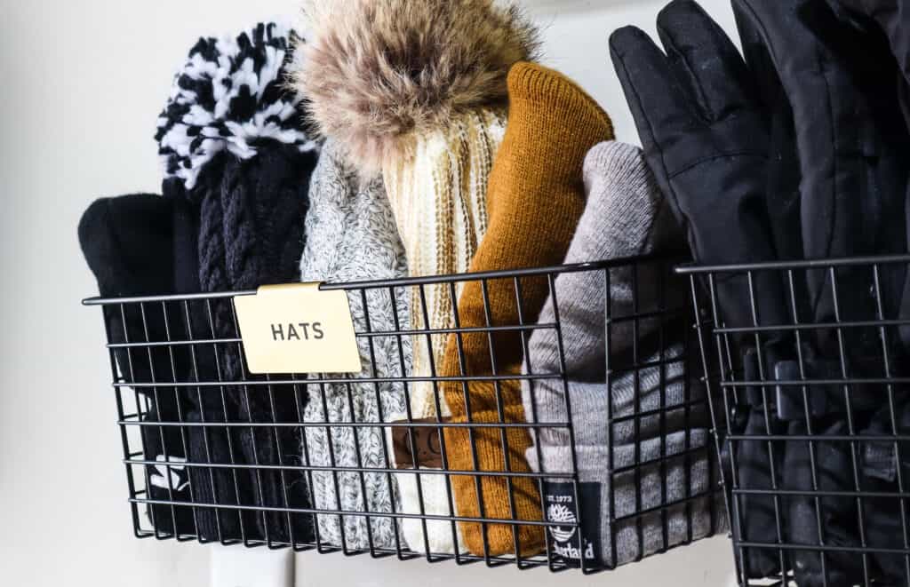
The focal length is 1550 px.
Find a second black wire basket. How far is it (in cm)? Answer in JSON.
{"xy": [440, 467], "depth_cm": 90.9}
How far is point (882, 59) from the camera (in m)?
0.767
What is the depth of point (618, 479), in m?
0.853
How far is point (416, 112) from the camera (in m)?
0.937
